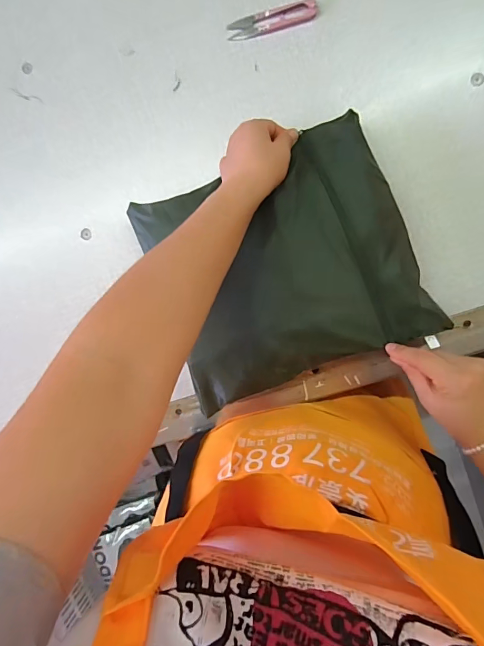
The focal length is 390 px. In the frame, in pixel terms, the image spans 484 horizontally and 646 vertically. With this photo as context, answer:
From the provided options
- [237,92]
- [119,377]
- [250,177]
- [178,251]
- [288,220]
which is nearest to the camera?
[119,377]

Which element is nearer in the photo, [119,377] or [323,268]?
[119,377]

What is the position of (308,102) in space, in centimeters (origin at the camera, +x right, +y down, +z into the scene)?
(7.7, -25.4, 43.4)

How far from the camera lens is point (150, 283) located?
0.934ft

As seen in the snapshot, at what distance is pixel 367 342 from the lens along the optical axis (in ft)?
1.32

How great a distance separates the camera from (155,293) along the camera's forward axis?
28.4 centimetres

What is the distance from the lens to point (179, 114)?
1.501 feet

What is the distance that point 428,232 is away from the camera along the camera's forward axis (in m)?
0.43

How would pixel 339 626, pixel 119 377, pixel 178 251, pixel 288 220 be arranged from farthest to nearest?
pixel 288 220 > pixel 178 251 > pixel 119 377 > pixel 339 626

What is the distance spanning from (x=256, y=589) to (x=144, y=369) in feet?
0.47

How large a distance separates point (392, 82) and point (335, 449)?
0.40 metres

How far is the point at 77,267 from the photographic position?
1.651ft

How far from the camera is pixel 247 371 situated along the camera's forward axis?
41.3 centimetres

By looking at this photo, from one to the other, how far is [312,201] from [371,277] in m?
0.10

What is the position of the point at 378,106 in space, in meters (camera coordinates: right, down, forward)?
(0.154, -0.242, 0.420)

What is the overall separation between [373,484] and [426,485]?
8.2 centimetres

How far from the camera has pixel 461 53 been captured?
403 millimetres

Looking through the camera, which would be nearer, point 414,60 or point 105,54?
point 414,60

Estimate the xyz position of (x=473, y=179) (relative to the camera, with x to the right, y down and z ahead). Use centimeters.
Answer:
(26.0, -16.2, 42.3)

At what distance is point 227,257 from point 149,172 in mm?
207

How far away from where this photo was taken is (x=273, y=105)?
1.447 feet

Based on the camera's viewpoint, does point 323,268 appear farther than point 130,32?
No

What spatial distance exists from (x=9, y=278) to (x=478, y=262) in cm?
57.7
